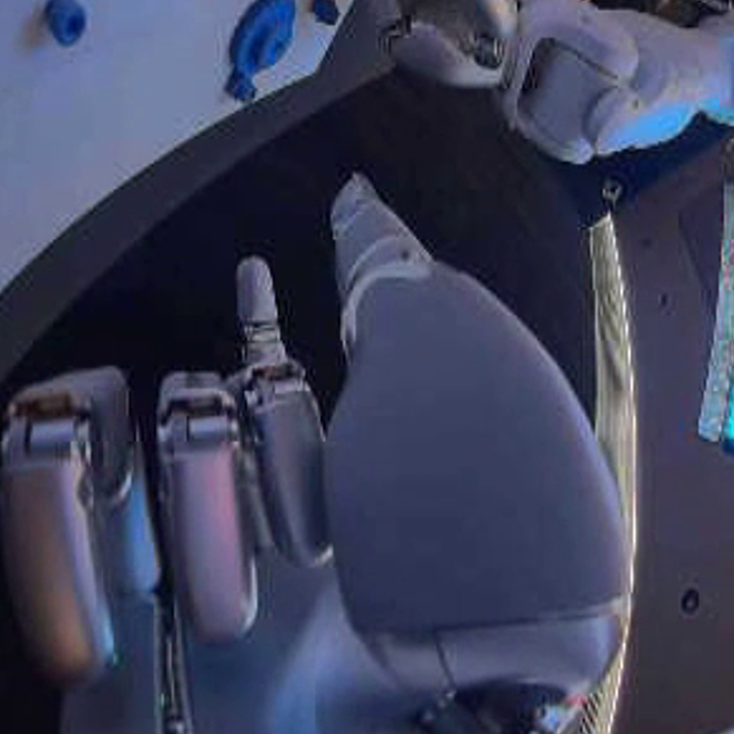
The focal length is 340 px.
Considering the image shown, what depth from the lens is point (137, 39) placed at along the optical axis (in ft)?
0.37

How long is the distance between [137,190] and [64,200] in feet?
0.31

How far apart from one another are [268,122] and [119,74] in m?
0.26

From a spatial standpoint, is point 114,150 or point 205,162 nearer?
point 114,150

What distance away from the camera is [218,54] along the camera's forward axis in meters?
0.18

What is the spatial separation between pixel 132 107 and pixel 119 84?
2.4 cm

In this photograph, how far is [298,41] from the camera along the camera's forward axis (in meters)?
0.26

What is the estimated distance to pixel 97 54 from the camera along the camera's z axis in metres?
0.10

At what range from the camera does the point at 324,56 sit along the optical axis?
34.0cm

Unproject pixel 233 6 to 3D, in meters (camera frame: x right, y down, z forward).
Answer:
(-0.083, -0.182, 0.156)

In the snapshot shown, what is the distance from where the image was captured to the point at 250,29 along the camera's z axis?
177 millimetres

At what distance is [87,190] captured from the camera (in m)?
0.16

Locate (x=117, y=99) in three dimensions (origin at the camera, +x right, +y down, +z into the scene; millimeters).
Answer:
(-136, -116, 131)

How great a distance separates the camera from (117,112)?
0.14m

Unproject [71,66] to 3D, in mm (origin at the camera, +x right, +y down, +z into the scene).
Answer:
(-127, -102, 88)

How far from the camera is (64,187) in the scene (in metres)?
0.14

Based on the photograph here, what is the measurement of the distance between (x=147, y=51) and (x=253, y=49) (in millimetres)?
92

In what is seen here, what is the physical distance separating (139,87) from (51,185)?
68 mm
